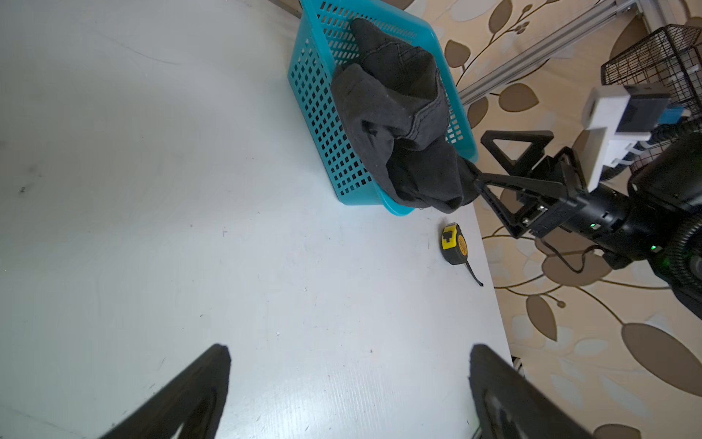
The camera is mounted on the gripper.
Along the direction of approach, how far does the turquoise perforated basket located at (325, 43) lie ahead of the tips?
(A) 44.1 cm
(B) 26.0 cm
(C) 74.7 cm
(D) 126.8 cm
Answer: B
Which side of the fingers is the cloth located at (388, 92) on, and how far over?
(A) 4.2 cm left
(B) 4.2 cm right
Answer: B
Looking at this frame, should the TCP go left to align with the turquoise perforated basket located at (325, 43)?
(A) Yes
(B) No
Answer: A
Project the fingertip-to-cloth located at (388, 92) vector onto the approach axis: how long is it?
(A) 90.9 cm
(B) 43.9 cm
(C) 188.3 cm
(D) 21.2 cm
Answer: D
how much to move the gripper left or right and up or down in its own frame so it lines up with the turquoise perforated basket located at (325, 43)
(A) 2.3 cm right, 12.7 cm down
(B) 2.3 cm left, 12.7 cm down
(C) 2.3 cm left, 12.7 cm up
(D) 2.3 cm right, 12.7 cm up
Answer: C
